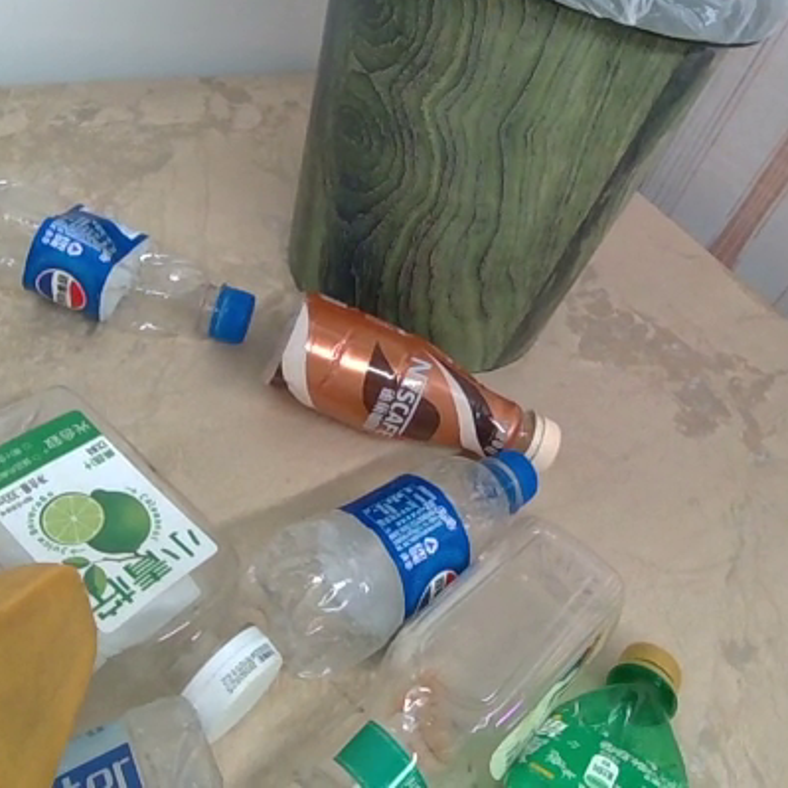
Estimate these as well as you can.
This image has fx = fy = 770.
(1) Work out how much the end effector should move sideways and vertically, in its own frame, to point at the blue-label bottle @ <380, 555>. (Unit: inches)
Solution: Move 1.4 inches to the left and 6.1 inches down.
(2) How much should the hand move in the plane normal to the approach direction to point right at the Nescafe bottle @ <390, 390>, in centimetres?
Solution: Aligning the claw with the Nescafe bottle @ <390, 390> in the tool frame takes 3.9 centimetres to the left and 13.8 centimetres down.
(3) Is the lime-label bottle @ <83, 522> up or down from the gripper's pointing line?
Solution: In the gripper's frame, the vertical direction toward the lime-label bottle @ <83, 522> is down.
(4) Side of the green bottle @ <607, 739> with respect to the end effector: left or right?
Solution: That's right.
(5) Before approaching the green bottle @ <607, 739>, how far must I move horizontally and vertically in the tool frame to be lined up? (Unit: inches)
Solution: Aligning the claw with the green bottle @ <607, 739> in gripper coordinates takes 2.3 inches to the right and 8.7 inches down.
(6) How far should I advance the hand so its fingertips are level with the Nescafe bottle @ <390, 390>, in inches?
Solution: That'd be 10.5 inches.
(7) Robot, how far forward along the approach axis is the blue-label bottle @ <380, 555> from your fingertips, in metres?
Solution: That'd be 0.168 metres.
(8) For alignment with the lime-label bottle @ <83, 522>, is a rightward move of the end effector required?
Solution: no
